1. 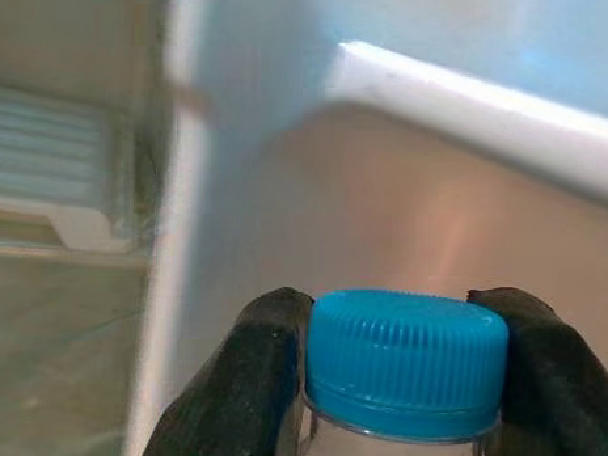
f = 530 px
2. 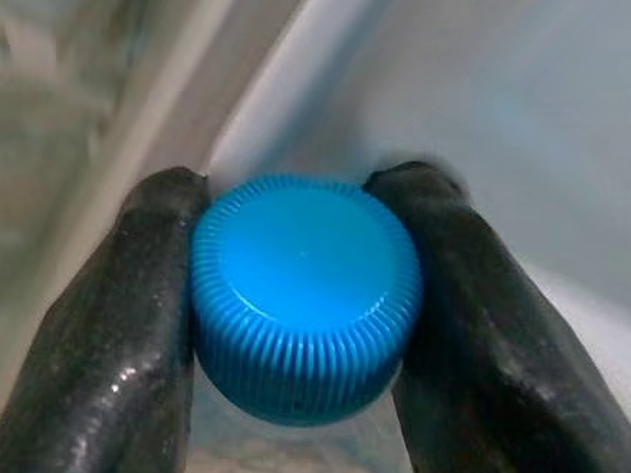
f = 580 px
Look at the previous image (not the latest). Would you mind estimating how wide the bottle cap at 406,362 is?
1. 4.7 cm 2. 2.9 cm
2
